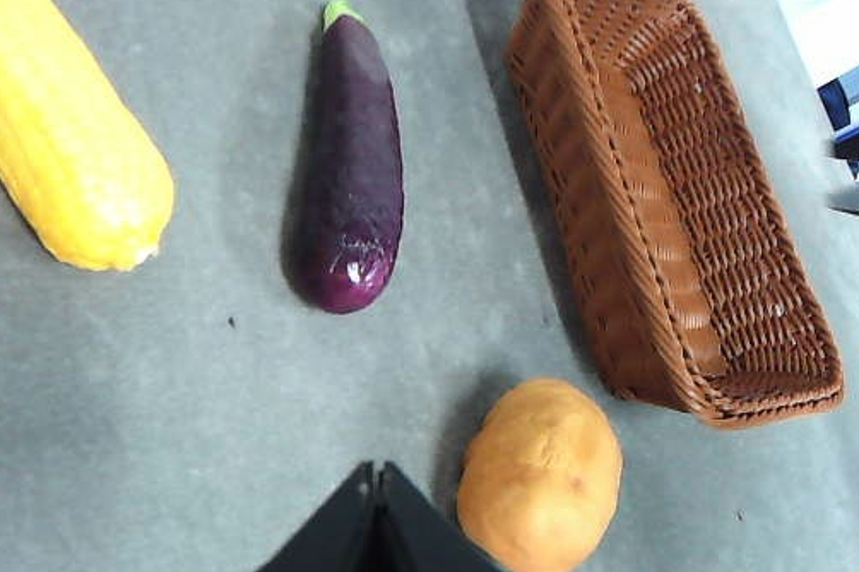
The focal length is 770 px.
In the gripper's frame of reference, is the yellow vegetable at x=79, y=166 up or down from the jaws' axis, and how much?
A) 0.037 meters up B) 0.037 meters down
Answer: A) 0.037 meters up
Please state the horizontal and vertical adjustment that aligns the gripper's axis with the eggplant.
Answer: 0.009 meters left / 0.015 meters up
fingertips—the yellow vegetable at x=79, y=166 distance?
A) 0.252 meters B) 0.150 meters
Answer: B) 0.150 meters
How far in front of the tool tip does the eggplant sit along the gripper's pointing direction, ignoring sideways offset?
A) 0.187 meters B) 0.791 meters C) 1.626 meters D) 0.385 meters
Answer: A) 0.187 meters
